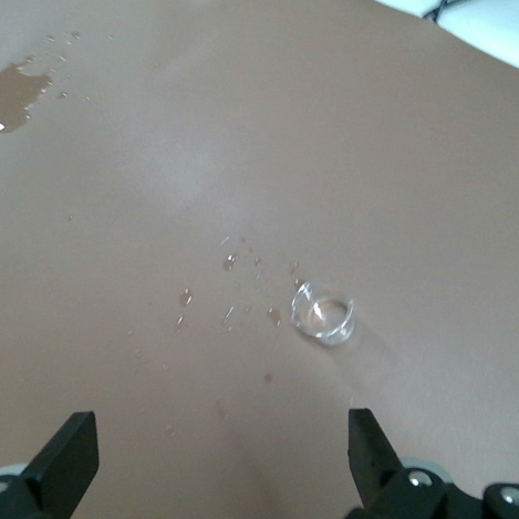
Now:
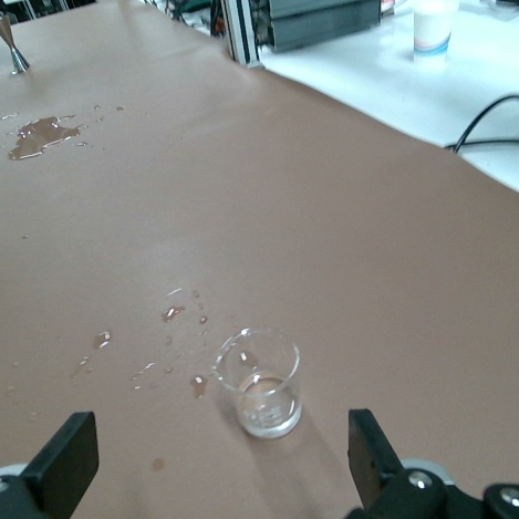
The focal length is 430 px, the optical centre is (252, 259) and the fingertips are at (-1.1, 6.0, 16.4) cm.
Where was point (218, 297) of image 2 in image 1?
[262, 238]
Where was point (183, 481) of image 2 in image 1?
[289, 385]
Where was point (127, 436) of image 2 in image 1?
[239, 364]
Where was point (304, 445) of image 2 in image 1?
[364, 342]
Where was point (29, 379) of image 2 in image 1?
[146, 341]
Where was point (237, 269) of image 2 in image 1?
[268, 207]
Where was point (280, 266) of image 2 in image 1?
[304, 196]
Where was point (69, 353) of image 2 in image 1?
[165, 314]
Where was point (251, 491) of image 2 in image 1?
[336, 380]
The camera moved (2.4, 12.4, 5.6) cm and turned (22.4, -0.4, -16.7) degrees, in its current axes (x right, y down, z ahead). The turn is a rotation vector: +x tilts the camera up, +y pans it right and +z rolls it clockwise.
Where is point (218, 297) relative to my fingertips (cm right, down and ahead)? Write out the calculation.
Match in image 1: (262, 238)
Lens distortion: small
Corrected for the turn = (262, 238) rotated by (-22.4, 0.4, 16.7) degrees = (246, 414)
Parallax in y = 414 - 297 = 117 px
Pixels from centre = 414 - 259 = 155 px
Depth = (focal length * move down - pixels from centre * move ahead) / parallax = (430 * 12.4 - 155 * 5.6) / 117 = (5332 - 868) / 117 = 4464 / 117 = 38.2 cm
Right of the camera = (x - centre x) * depth / focal length = (218 - 252) * 38.2 / 430 = -3.0 cm
Down from the camera = (y - centre y) * depth / focal length = (297 - 259) * 38.2 / 430 = 3.4 cm
Offset = (right, down, depth) - fingertips = (-3.0, 3.4, 38.2) - (-1.1, 6.0, 16.4) = (-1.9, -2.6, 21.8) cm
Between the fingers? no
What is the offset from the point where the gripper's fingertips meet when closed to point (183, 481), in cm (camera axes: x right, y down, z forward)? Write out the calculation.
Match in image 1: (289, 385)
Lens distortion: small
Corrected for the turn = (289, 385) rotated by (-22.4, 0.4, 16.7) degrees = (226, 609)
Parallax in y = 609 - 481 = 128 px
Pixels from centre = 609 - 259 = 350 px
Depth = (focal length * move down - pixels from centre * move ahead) / parallax = (430 * 12.4 - 350 * 5.6) / 128 = (5332 - 1960) / 128 = 3372 / 128 = 26.3 cm
Right of the camera = (x - centre x) * depth / focal length = (183 - 252) * 26.3 / 430 = -4.2 cm
Down from the camera = (y - centre y) * depth / focal length = (481 - 259) * 26.3 / 430 = 13.6 cm
Offset = (right, down, depth) - fingertips = (-4.2, 13.6, 26.3) - (-1.1, 6.0, 16.4) = (-3.1, 7.6, 9.9) cm
Between the fingers? no
